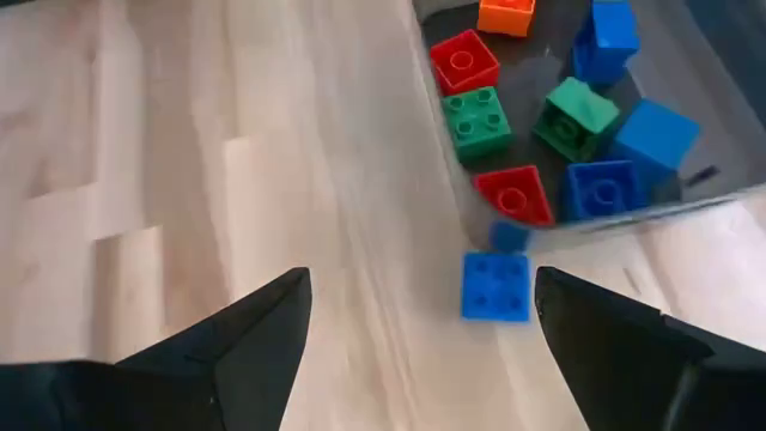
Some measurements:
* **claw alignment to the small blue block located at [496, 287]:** right by 4.0 cm / down by 4.2 cm
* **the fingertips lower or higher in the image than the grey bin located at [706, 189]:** lower
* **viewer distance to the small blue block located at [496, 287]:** 18.7 cm
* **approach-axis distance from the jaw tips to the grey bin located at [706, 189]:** 10.9 cm
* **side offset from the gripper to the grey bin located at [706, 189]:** right by 16.4 cm
